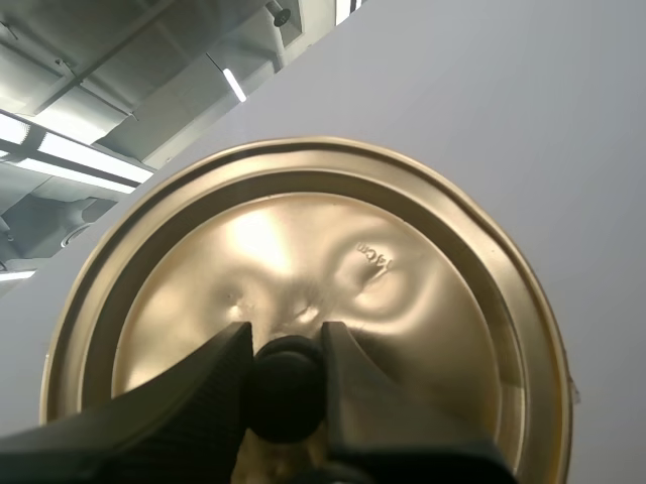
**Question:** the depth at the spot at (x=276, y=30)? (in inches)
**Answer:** Approximately 62.9 in.

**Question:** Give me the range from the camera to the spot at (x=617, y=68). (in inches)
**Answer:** Roughly 12.8 in.

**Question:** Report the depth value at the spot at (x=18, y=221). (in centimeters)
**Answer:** Approximately 157.2 cm.

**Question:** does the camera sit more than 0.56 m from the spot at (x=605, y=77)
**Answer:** No.

